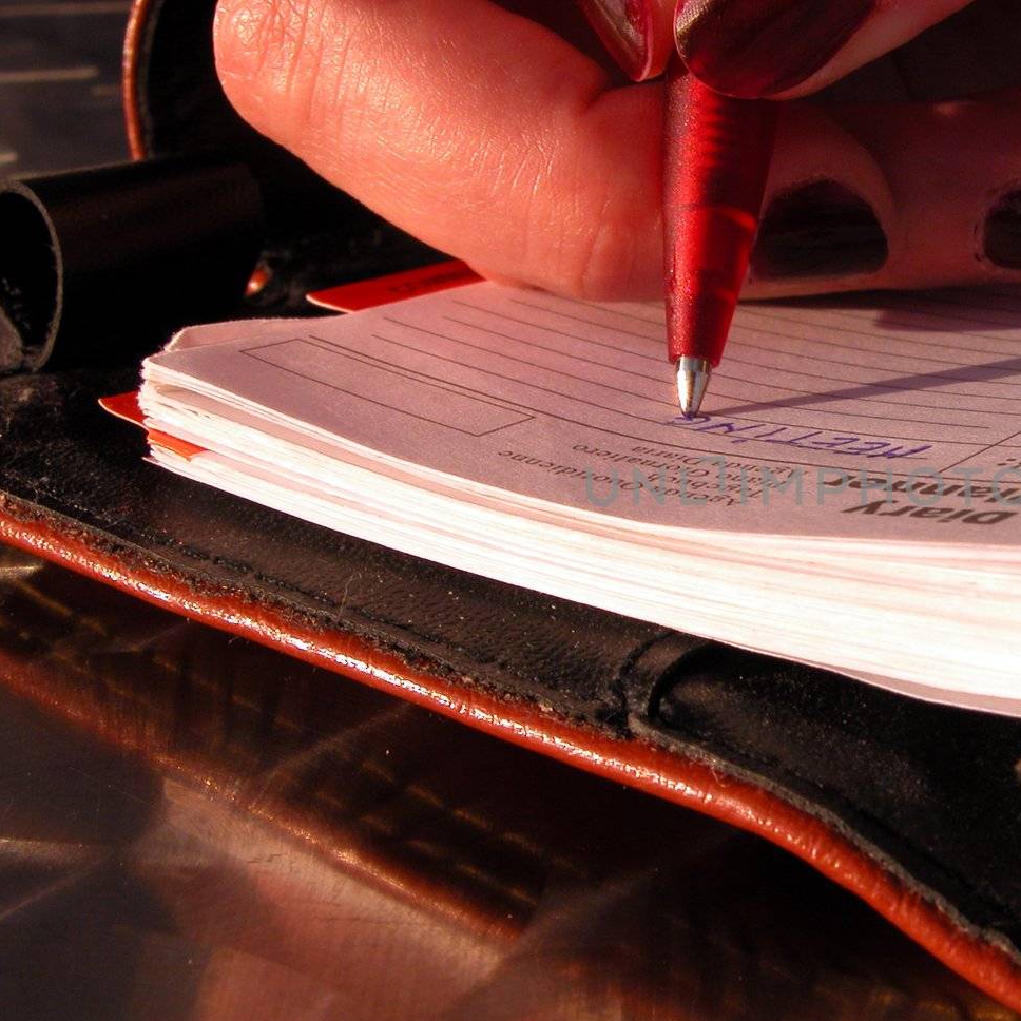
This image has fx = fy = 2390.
The camera sees the diary page at (917,370) at a depth of 23 centimetres.
In this image, the depth of the red ballpoint pen is roughly 23 centimetres.
The vector from the point at (874,581) to the diary page at (917,370) has a length of 5 centimetres.
Looking at the point at (707,193) and the point at (770,542), the camera sits closer to the point at (770,542).
The depth at the point at (874,581) is 18 centimetres.
